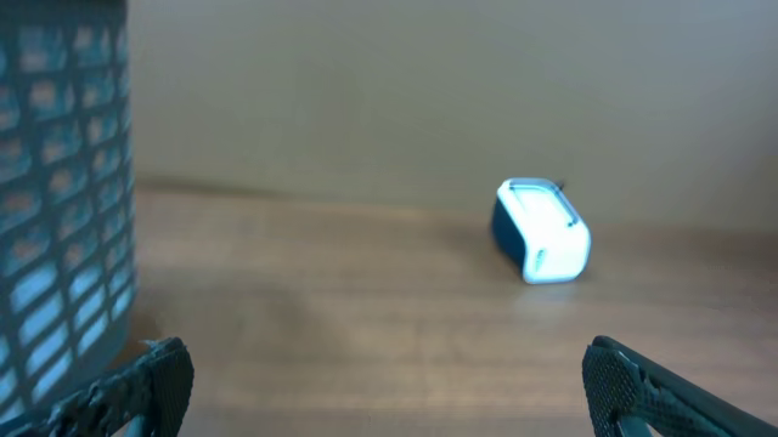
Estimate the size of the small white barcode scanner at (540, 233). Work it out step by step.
Real size ≈ 14.9 cm
Endpoints: (503, 182), (573, 278)
Size in pixels = √((573 − 503)² + (278 − 182)²) = 119 px
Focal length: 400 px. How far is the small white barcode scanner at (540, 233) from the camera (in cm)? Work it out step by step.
Distance from the camera = focal length × real size ÷ size in pixels = 400 × 14.9 ÷ 119 = 50.1 cm
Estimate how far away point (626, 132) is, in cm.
61.6
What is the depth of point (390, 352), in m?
0.351
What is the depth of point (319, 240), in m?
0.514
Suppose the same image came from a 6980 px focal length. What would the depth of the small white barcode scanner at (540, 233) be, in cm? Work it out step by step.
Distance from the camera = focal length × real size ÷ size in pixels = 6980 × 14.9 ÷ 119 = 874.0 cm
